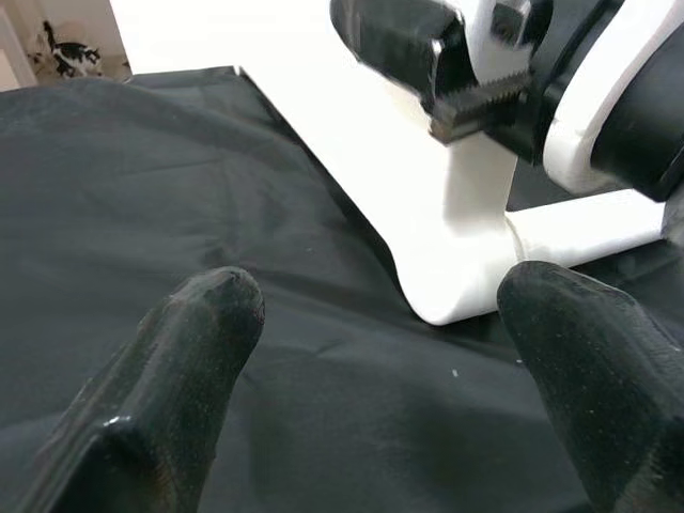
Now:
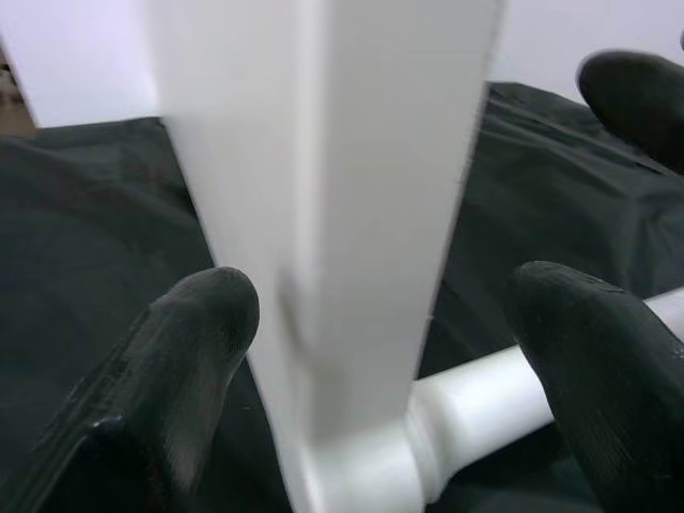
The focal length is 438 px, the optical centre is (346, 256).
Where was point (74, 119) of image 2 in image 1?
[163, 65]
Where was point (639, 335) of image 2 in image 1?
on the gripper
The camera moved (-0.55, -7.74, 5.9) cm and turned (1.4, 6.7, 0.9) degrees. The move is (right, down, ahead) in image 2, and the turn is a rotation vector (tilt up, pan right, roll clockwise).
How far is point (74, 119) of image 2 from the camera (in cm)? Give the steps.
In image 1: (163, 65)
Lens distortion: small
Without the rotation = (163, 65) rotated by (-1.4, -6.7, -0.9) degrees = (99, 70)
Shift in y = 70 − 119 = -49 px
Pixels from centre = 70 − 256 = -186 px
Depth = (focal length × move down − pixels from centre × move ahead) / shift = (438 × (-7.74) − (-186) × 5.9) / (-49) = (-3390.12 − (-1097.4)) / (-49) = -2292.72 / (-49) = 46.8 cm
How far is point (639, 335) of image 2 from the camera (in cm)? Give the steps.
In image 1: it moves with the camera, so can't triangulate
Depth ≈ 6.6 cm
